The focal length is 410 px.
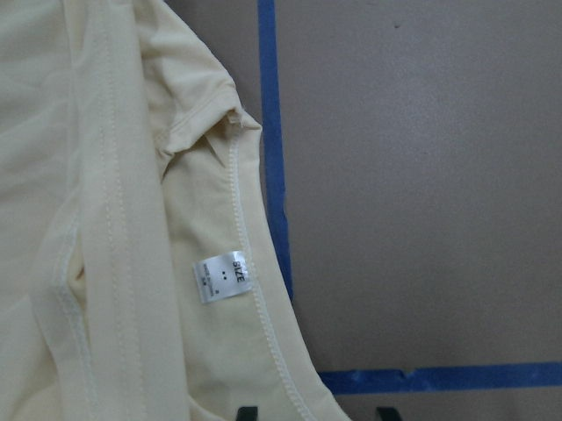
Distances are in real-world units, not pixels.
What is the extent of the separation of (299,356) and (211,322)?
0.148ft

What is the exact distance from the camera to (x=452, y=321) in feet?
0.60

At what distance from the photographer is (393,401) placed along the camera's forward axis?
0.581 feet

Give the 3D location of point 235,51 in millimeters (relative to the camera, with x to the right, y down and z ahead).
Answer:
(-26, -90, 231)

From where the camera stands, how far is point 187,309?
0.20 m

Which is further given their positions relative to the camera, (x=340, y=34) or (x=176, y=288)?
(x=340, y=34)

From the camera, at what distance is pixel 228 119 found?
214 millimetres

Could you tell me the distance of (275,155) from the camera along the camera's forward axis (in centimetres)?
21.3

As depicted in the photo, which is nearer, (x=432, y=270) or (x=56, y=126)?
(x=432, y=270)

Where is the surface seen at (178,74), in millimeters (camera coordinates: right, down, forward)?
(-58, -76, 229)

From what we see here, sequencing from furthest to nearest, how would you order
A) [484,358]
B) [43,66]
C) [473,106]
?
[43,66]
[473,106]
[484,358]

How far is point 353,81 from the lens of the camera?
22.1 cm

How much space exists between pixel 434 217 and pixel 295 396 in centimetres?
10.5

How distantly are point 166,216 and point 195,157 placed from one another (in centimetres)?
3.5

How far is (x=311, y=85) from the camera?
0.22 metres

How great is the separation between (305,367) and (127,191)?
0.12 metres

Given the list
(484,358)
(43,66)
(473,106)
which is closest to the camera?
(484,358)

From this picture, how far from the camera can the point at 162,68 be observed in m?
0.23

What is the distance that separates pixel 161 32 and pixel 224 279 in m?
0.15

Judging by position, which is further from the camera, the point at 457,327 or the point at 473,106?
the point at 473,106

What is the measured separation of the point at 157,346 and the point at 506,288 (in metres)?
0.16

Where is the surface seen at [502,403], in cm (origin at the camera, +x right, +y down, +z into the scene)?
(9.4, 8.3, 17.2)

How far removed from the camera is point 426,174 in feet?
0.67
